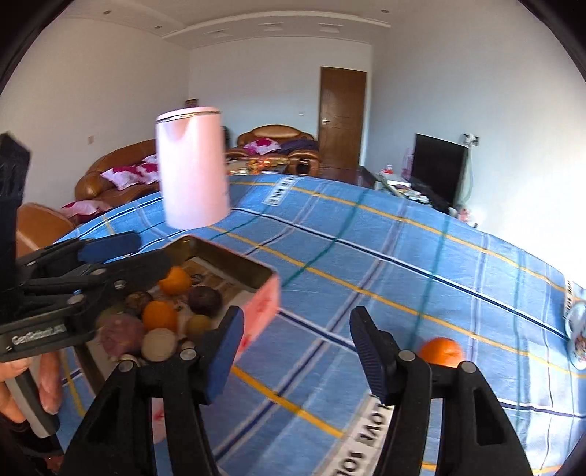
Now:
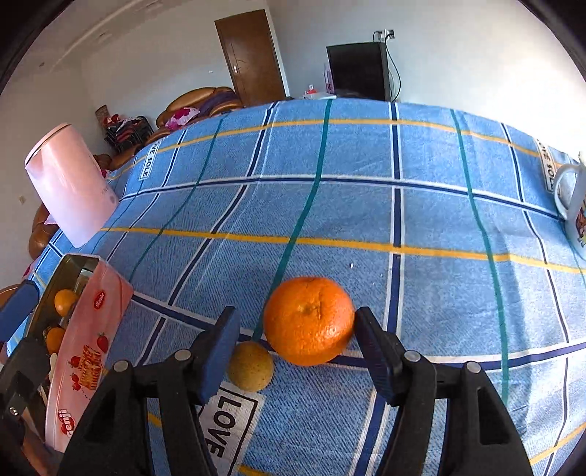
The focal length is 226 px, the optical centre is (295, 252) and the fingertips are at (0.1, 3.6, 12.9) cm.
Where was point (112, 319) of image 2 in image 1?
[260, 324]
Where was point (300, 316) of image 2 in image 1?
[448, 355]
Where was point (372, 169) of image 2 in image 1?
[466, 281]
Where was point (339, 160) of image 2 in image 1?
[447, 267]
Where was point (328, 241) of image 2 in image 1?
[440, 321]
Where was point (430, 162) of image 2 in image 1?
[498, 285]
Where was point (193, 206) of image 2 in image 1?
[336, 258]
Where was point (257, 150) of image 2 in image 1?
[392, 236]
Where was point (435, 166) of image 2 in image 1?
[500, 289]
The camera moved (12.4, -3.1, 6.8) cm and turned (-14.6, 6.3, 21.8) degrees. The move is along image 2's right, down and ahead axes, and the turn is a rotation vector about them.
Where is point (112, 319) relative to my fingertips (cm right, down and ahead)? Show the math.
Match in image 1: (260, 324)
Lens distortion: too large to triangulate
Depth by eye ≈ 14.2 cm
Right of the camera ≈ -16.1 cm
Down from the camera ≈ 6.0 cm
Offset = (right, down, depth) - fingertips = (-16.1, 6.0, 14.2) - (0.1, 3.6, 12.9) = (-16.2, 2.4, 1.3) cm
Is that point where the fingertips would close? no
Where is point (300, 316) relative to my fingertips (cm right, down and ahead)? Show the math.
Match in image 1: (448, 355)
Lens distortion: too large to triangulate
Depth by eye ≈ 9.7 cm
Right of the camera = (x - centre x) × depth / focal length = (300 - 295) × 9.7 / 226 = 0.2 cm
Down from the camera = (y - centre y) × depth / focal length = (316 - 252) × 9.7 / 226 = 2.7 cm
Offset = (right, down, depth) - fingertips = (0.2, 2.7, 9.7) - (0.1, 3.6, 12.9) = (0.1, -0.9, -3.2) cm
Is that point where the fingertips would close? maybe
